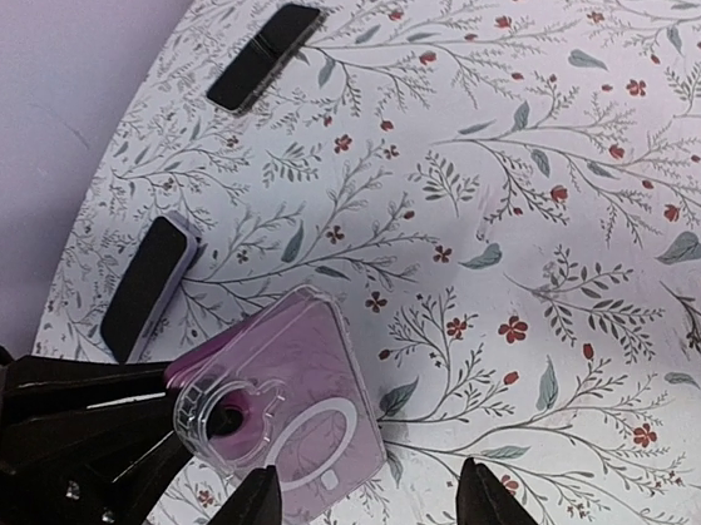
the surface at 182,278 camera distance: 37.6 cm
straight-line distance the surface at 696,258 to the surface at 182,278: 40.6 cm
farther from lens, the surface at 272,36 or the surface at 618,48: the surface at 272,36
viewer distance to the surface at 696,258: 20.2 cm
